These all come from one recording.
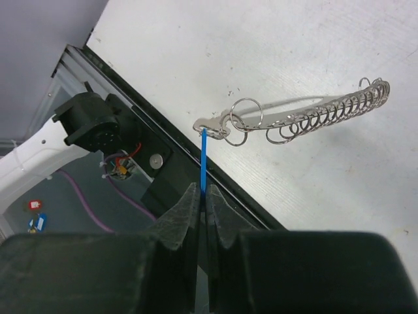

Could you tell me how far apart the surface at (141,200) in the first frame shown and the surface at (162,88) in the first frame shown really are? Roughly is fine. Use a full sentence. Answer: The Euclidean distance from the surface at (141,200) in the first frame shown to the surface at (162,88) in the first frame shown measures 223mm.
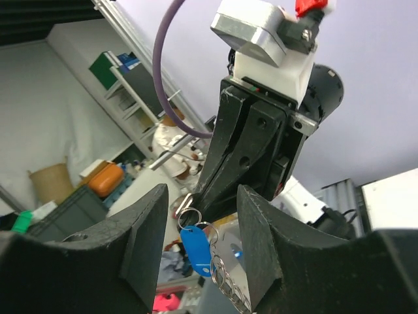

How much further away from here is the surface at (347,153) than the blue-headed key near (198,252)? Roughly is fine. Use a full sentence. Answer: The camera's distance to the surface at (347,153) is greater than its distance to the blue-headed key near (198,252) by 544mm.
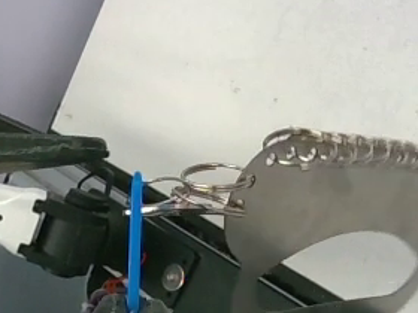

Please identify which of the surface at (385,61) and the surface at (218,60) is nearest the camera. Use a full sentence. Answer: For the surface at (385,61) versus the surface at (218,60), closer to the camera is the surface at (385,61).
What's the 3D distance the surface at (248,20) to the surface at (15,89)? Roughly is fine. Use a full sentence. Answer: The surface at (15,89) lies at a distance from the surface at (248,20) of about 362mm.
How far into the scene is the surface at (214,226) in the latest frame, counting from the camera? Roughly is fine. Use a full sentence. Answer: Measured from the camera, the surface at (214,226) in the latest frame is 628mm away.
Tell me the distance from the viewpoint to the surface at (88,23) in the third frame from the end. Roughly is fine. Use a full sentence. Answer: The distance between the lens and the surface at (88,23) in the third frame from the end is 605mm.
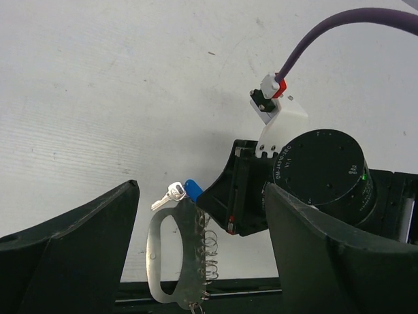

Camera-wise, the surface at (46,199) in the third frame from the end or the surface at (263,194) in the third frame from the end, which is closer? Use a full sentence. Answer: Looking at the surface at (46,199) in the third frame from the end and the surface at (263,194) in the third frame from the end, the camera sits closer to the surface at (263,194) in the third frame from the end.
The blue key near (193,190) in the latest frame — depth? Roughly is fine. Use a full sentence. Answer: The depth of the blue key near (193,190) in the latest frame is 368mm.
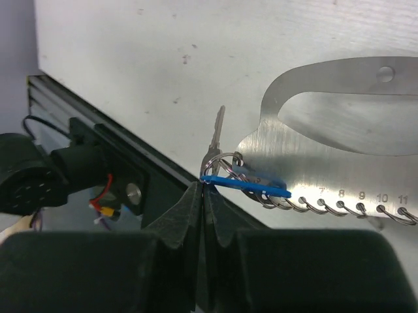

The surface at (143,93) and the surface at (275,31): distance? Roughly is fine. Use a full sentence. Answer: The estimated distance from the surface at (275,31) to the surface at (143,93) is 167mm.
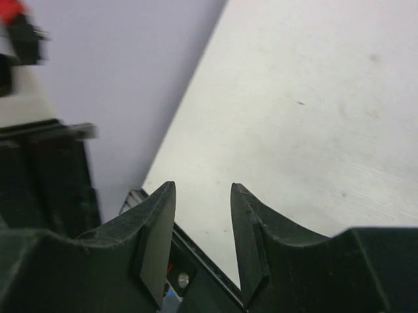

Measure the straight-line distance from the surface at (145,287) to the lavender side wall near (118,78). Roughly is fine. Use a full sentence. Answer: The real-world distance between the surface at (145,287) and the lavender side wall near (118,78) is approximately 700mm.
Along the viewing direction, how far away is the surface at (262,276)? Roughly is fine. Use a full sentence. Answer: The distance between the lens and the surface at (262,276) is 67mm.
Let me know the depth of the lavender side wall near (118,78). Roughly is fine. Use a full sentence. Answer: Seen from the camera, the lavender side wall near (118,78) lies at a depth of 692mm.
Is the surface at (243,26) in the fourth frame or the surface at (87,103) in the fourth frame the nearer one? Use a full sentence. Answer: Between the surface at (243,26) in the fourth frame and the surface at (87,103) in the fourth frame, the lens is nearest to the surface at (87,103) in the fourth frame.
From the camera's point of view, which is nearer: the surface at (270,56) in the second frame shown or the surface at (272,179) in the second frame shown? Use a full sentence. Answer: Between the surface at (270,56) in the second frame shown and the surface at (272,179) in the second frame shown, the one closer to the camera is the surface at (270,56) in the second frame shown.
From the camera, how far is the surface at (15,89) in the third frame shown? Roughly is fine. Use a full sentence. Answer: Looking through the camera, the surface at (15,89) in the third frame shown is about 838mm away.
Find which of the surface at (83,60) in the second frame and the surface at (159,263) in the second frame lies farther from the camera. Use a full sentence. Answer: Seen from the camera, of the surface at (83,60) in the second frame and the surface at (159,263) in the second frame the further one is the surface at (83,60) in the second frame.
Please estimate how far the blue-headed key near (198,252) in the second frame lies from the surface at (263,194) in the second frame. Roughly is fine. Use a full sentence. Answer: Taking depth into account, the blue-headed key near (198,252) in the second frame and the surface at (263,194) in the second frame are 77mm apart.
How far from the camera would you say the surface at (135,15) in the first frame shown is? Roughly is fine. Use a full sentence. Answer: The camera is separated from the surface at (135,15) in the first frame shown by 522mm.
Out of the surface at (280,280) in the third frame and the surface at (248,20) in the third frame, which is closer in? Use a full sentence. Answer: From the camera's viewpoint, the closer of the surface at (280,280) in the third frame and the surface at (248,20) in the third frame is the surface at (280,280) in the third frame.
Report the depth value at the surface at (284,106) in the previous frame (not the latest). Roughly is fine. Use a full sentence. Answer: Relative to the camera, the surface at (284,106) in the previous frame (not the latest) sits at a depth of 193mm.
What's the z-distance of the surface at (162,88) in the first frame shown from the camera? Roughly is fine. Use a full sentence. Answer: The depth at the surface at (162,88) in the first frame shown is 492mm.
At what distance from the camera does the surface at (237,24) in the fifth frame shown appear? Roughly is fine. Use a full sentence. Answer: The distance from the camera to the surface at (237,24) in the fifth frame shown comes out to 203mm.
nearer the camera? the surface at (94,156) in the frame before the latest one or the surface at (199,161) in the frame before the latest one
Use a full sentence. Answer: Looking at the surface at (94,156) in the frame before the latest one and the surface at (199,161) in the frame before the latest one, the camera sits closer to the surface at (199,161) in the frame before the latest one.
